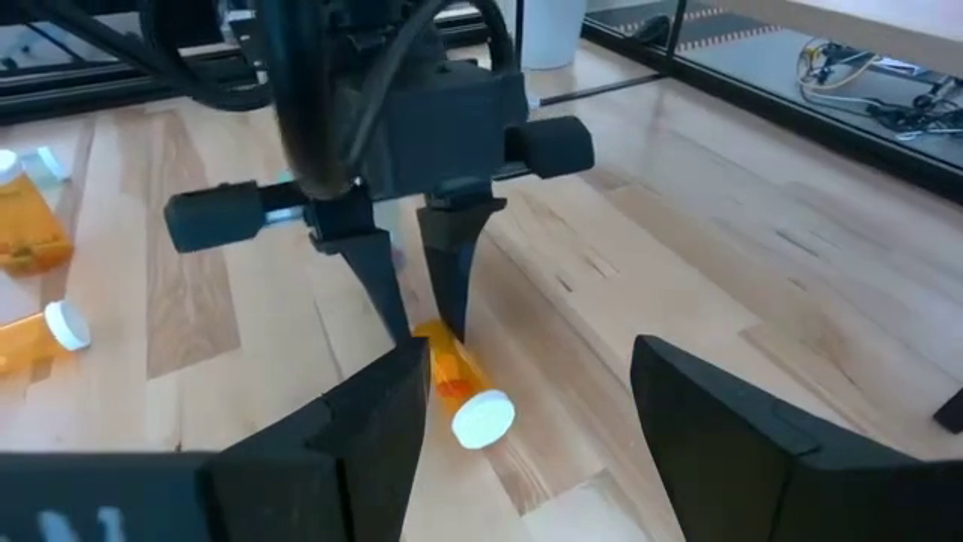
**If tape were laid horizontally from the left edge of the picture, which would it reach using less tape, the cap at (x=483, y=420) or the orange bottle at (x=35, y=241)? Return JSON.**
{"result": "the orange bottle"}

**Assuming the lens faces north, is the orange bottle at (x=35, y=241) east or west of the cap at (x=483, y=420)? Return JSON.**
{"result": "west"}

